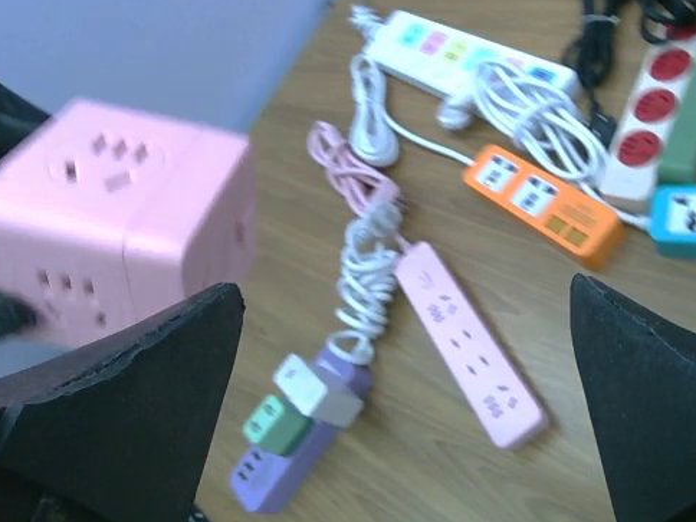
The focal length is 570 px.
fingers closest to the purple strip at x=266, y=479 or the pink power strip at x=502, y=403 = the pink power strip
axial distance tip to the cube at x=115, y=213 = 1.8 centimetres
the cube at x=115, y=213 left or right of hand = left
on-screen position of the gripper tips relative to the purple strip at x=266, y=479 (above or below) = above
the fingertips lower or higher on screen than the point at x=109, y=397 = higher
